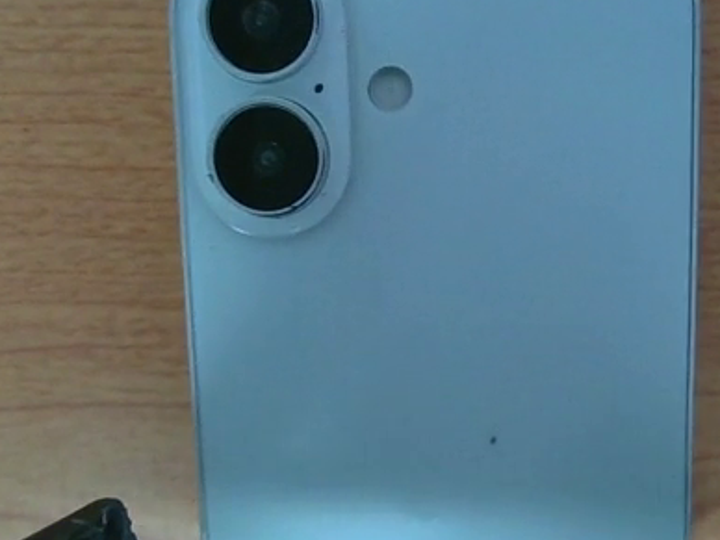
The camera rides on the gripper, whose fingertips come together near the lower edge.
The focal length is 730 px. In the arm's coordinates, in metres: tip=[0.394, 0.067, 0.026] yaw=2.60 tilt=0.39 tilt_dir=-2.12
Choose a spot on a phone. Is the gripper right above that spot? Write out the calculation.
Phone: pixel (437, 114)
Where the gripper would land: (450, 507)
Gap right in the image ≈ -0.001 m
Gap up in the image ≈ 0.056 m
Image right, in the arm's axes = (cos(yaw), sin(yaw)) = (cos(2.60), sin(2.60)) = (-0.857, 0.516)
Image up, in the arm's axes = (-sin(yaw), cos(yaw)) = (-0.516, -0.857)
Move = gap right · image right + gap up · image up = -0.001 · (-0.857, 0.516) + 0.056 · (-0.516, -0.857) = (-0.028, -0.049) m
New position = tip + move = (0.394, 0.067) + (-0.028, -0.049) = (0.366, 0.018) m
Distance to move = √((-0.028)² + (-0.049)²) = 0.056 m
Lined up (within 0.02 m)? 0.056 ≥ 0.02, so no
